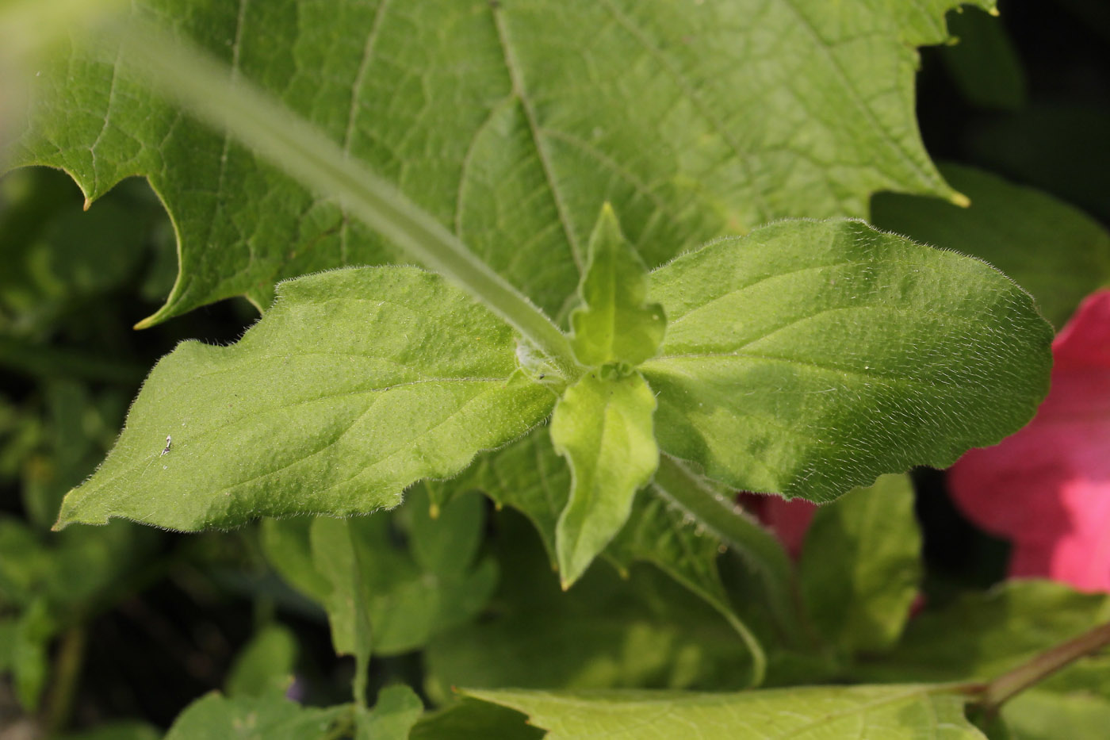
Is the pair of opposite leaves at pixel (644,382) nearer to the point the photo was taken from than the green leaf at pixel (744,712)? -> Yes.
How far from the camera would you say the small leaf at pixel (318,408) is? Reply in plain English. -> It's roughly 15.2 centimetres from the lens.
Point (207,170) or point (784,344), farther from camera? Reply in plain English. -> I think point (207,170).
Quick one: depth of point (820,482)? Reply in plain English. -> Estimated at 15.5 centimetres.
